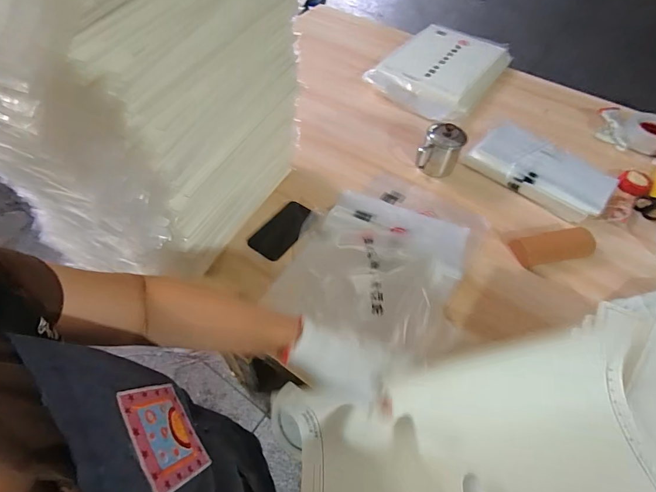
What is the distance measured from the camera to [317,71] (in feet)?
3.669

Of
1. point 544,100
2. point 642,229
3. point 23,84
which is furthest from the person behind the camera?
point 544,100

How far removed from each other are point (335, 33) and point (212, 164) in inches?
41.61

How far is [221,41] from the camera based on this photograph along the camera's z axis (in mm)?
456

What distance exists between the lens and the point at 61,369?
22.5 cm

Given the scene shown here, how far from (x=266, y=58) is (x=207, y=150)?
0.602 feet

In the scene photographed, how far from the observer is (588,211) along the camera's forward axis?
2.632 feet

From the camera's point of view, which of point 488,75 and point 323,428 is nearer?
point 323,428

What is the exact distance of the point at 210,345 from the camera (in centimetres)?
38.6

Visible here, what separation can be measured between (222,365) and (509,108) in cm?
130.8

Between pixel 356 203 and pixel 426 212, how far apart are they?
0.155 metres

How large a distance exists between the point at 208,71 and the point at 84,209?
0.222m

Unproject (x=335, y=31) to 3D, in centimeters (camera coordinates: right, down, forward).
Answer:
(2.3, -76.9, 134.9)

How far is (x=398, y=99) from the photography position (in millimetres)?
1061

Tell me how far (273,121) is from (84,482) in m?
0.600

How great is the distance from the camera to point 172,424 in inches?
11.60

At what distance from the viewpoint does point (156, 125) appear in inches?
15.90

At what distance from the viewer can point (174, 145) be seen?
1.454ft

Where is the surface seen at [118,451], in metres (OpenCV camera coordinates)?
(-0.142, 0.139, 0.232)

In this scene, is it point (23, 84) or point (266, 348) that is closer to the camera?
point (23, 84)

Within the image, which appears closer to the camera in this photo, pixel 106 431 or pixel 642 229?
pixel 106 431

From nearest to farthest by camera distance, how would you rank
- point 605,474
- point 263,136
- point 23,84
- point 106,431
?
1. point 106,431
2. point 23,84
3. point 605,474
4. point 263,136

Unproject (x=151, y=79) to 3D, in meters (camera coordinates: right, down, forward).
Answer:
(-0.180, -0.168, 0.371)
